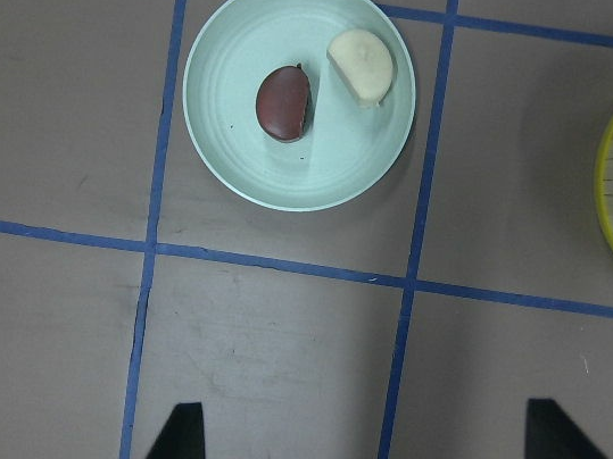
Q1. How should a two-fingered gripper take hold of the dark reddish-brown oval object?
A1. Gently, across its narrower sides

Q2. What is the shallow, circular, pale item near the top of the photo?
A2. A plate

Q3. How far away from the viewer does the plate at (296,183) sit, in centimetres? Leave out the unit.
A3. 47.4

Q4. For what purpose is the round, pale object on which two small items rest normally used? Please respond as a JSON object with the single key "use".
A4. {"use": "holding or serving food"}

